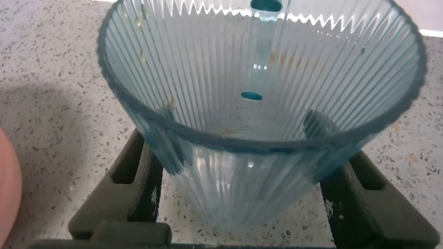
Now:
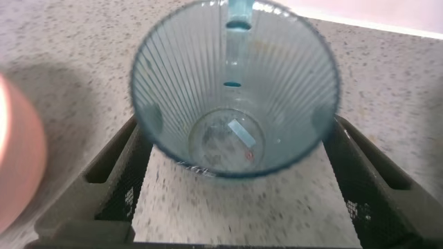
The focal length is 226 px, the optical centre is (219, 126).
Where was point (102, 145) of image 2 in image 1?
[92, 177]
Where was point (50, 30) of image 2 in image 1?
[38, 49]
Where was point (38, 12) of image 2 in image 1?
[26, 30]
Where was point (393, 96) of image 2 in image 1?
[428, 106]
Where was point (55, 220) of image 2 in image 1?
on the gripper
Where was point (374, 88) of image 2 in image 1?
hidden
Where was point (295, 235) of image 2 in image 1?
out of view
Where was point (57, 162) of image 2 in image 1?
[38, 199]
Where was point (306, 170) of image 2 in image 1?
hidden
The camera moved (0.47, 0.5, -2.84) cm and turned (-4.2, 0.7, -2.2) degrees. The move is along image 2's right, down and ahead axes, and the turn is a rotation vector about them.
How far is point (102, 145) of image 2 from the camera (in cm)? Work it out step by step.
Match in image 1: (92, 177)
Lens distortion: small
Without the rotation = (92, 177) rotated by (4.2, -0.7, 2.2) degrees = (88, 155)
Shift in x = 88 - 102 = -14 px
Pixels from centre = 88 - 219 = -131 px
Depth = (focal length * move right - pixels from centre * move ahead) / shift = (226 * 0.47 - (-131) * (-2.84)) / (-14) = (106.22 - 372.04) / (-14) = -265.82 / (-14) = 19.0 cm
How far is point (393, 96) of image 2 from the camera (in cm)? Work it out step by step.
Match in image 1: (428, 106)
Lens distortion: small
Without the rotation = (428, 106) rotated by (4.2, -0.7, 2.2) degrees = (425, 97)
Shift in x = 425 - 393 = 32 px
Pixels from centre = 425 - 219 = 206 px
Depth = (focal length * move right - pixels from centre * move ahead) / shift = (226 * 0.47 - 206 * (-2.84)) / 32 = (106.22 - (-585.04)) / 32 = 691.26 / 32 = 21.6 cm
